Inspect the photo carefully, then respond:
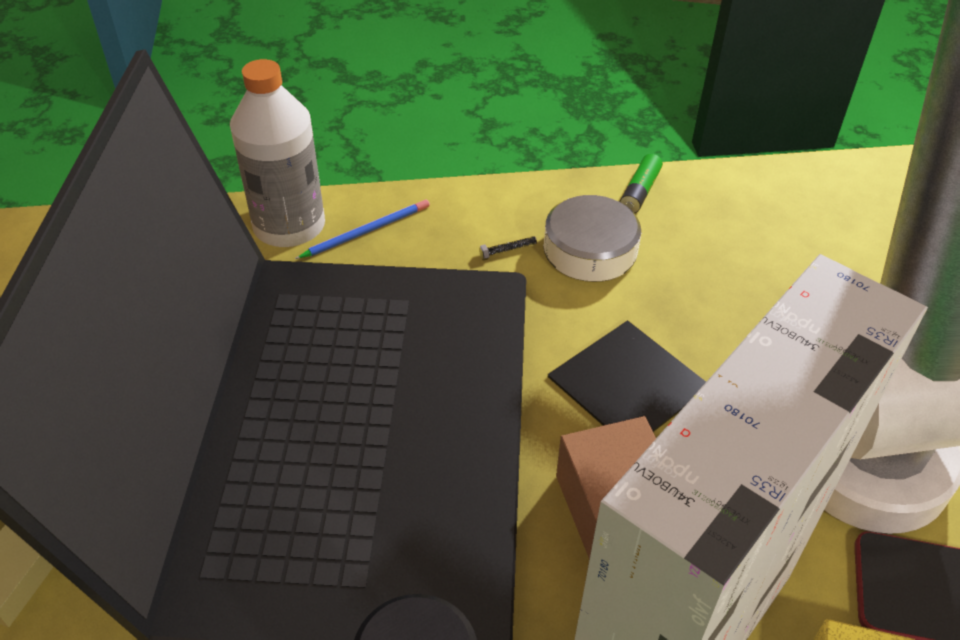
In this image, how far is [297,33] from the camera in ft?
7.65

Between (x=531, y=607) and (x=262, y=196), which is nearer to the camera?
(x=531, y=607)

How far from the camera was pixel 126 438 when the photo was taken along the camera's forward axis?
0.62m

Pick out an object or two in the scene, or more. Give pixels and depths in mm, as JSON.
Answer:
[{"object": "bolt", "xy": [505, 247], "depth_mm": 866}, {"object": "pen", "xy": [364, 229], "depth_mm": 884}]

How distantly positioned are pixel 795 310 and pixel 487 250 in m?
0.43

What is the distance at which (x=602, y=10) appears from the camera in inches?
95.24

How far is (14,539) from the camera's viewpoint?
648mm

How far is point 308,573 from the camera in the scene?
0.64 m

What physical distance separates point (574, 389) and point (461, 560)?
178 mm

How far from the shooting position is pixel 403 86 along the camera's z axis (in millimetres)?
2185

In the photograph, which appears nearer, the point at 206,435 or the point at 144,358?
the point at 144,358

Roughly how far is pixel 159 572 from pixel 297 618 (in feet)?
0.32

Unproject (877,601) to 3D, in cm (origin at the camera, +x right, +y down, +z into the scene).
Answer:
(26.4, 18.7, 63.8)

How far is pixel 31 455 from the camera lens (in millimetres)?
528

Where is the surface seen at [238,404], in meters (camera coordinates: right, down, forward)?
(-0.186, 0.065, 0.739)

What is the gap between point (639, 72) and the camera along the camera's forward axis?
7.325ft

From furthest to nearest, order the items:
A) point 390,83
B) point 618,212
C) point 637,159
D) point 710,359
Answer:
point 390,83 → point 637,159 → point 618,212 → point 710,359

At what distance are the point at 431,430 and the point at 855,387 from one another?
366mm
